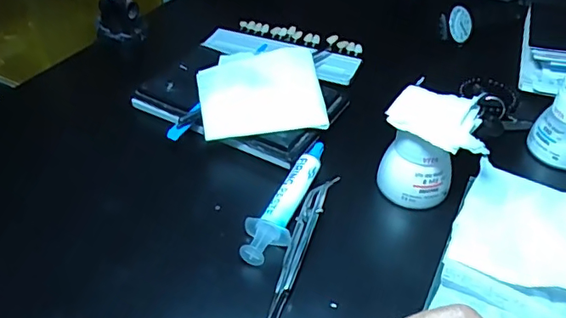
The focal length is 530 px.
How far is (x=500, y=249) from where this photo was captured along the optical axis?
314 millimetres

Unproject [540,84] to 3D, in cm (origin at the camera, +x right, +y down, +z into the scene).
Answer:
(22.4, -6.5, 46.2)

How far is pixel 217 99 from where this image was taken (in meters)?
0.410

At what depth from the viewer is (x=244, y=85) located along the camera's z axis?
42.2 cm

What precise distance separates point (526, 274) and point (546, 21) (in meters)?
0.361

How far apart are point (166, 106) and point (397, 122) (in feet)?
0.621

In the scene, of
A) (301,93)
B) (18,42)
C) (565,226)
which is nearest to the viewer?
(565,226)

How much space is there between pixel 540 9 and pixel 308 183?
35.7 cm

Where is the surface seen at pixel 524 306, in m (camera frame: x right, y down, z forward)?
(0.130, 0.080, 0.286)

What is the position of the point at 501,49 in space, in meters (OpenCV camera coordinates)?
(0.216, -0.108, 0.523)

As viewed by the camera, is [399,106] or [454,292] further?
[399,106]

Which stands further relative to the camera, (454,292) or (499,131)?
(499,131)

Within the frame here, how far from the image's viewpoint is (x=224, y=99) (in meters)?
0.410

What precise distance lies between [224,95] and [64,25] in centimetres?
29.9

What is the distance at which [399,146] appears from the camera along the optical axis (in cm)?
35.2

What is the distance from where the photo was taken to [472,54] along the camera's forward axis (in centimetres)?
52.3

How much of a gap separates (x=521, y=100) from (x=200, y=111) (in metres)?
0.283

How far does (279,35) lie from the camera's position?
0.530m

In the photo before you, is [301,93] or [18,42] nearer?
[301,93]

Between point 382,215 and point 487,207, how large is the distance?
0.088 metres

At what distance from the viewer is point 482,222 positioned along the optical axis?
0.328 m

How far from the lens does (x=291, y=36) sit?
52.8 centimetres

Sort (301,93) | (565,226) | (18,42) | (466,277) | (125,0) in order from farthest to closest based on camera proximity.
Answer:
(18,42) > (125,0) > (301,93) > (565,226) > (466,277)
